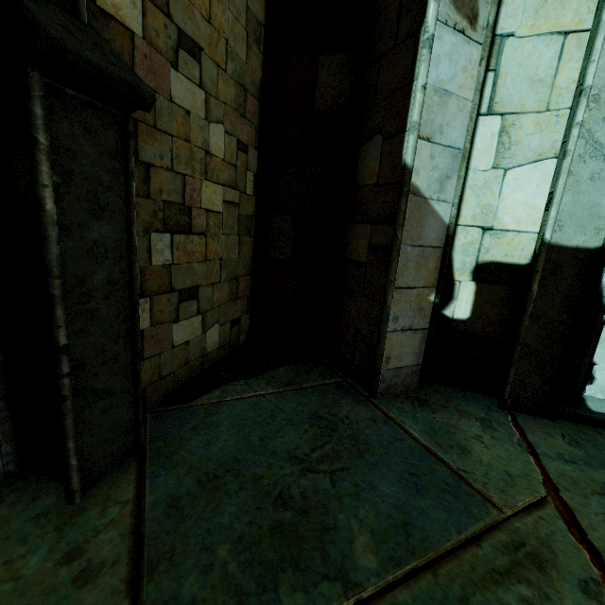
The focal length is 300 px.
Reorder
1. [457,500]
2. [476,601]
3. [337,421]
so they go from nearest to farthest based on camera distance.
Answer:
[476,601] → [457,500] → [337,421]

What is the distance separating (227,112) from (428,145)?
2.28 meters

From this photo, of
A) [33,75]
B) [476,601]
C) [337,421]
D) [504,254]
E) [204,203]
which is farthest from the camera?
[504,254]

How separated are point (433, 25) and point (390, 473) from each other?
4.02 metres

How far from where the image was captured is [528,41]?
322cm

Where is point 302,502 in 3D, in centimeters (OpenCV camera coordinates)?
(0, 144, 217)

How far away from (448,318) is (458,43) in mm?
2969

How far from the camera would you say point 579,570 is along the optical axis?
1875 mm

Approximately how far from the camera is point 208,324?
3.80m

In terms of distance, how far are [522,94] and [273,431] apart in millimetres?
4460

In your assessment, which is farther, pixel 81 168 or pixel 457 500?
pixel 457 500

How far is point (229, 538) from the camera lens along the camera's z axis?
6.16 ft

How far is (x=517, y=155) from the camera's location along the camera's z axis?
344cm

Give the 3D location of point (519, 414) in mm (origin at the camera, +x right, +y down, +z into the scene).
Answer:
(2591, 1338, 3613)

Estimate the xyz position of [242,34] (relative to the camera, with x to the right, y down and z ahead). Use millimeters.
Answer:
(-702, -3135, 3539)

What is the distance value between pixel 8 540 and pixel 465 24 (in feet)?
17.8

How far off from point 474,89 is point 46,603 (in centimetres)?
516

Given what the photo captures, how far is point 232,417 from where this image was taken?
3066 millimetres

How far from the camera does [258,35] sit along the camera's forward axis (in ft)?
12.6

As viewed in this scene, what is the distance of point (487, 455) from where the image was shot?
2852 mm

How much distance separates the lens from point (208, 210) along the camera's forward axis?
3.45 m

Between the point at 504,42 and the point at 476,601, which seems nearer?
the point at 476,601
